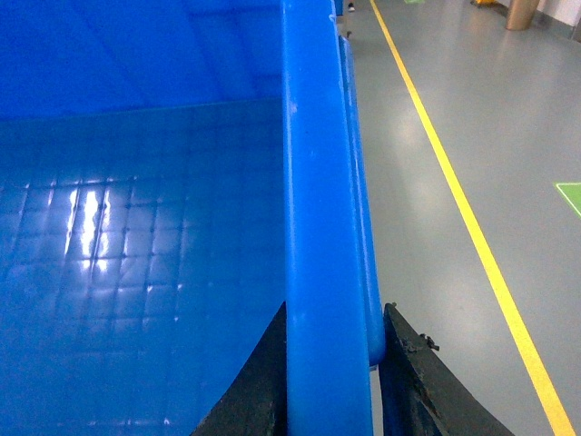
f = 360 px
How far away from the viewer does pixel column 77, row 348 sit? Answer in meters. ~0.236 m
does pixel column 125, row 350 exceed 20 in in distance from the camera no
